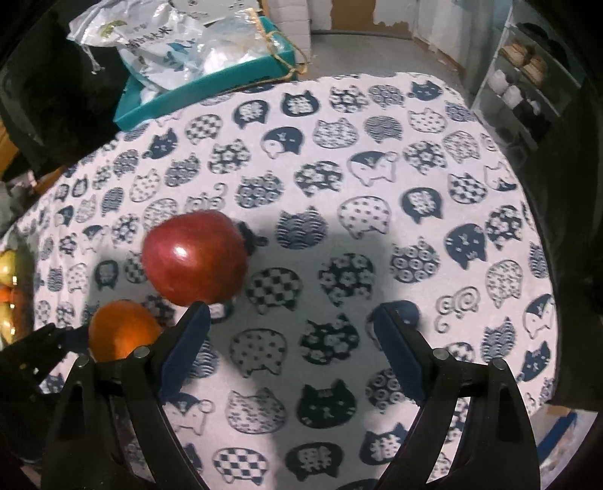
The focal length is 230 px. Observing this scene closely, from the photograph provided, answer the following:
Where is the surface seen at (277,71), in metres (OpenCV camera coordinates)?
(-0.024, -0.298, 0.322)

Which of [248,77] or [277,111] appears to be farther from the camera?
[248,77]

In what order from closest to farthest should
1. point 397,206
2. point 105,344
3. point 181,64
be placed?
point 105,344 → point 397,206 → point 181,64

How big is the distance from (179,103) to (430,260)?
43.1 cm

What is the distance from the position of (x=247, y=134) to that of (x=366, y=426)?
270 millimetres

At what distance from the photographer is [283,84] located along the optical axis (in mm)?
211

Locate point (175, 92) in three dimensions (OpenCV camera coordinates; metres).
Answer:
(-0.197, -0.256, 0.295)

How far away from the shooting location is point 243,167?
20.5 centimetres

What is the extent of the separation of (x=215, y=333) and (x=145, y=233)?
12.0 centimetres

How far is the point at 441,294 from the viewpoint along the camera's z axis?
146 millimetres

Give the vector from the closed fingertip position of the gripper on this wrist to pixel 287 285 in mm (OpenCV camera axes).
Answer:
(-4, -6, 41)

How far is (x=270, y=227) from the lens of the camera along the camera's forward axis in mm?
187

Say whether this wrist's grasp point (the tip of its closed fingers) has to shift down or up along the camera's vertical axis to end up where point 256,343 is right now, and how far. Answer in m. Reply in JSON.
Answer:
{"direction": "down", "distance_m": 0.036}

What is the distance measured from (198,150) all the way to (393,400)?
0.280 m

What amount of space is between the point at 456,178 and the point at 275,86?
8.13 inches

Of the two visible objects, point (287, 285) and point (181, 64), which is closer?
point (287, 285)

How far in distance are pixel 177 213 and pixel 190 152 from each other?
0.069 m

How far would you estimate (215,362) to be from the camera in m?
0.153

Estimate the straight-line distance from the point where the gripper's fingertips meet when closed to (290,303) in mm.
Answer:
37

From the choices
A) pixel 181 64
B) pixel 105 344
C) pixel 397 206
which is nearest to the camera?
pixel 105 344

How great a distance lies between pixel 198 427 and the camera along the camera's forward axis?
0.414 feet

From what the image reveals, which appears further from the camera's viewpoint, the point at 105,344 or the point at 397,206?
the point at 397,206

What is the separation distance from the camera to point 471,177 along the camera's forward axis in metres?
0.161

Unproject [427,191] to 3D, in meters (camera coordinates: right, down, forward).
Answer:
(0.117, -0.045, 0.173)

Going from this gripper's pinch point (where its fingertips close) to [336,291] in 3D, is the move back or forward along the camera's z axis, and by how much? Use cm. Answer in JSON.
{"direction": "forward", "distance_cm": 3.5}

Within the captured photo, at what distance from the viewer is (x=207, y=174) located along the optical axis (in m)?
0.206

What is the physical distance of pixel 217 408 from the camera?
0.135 m
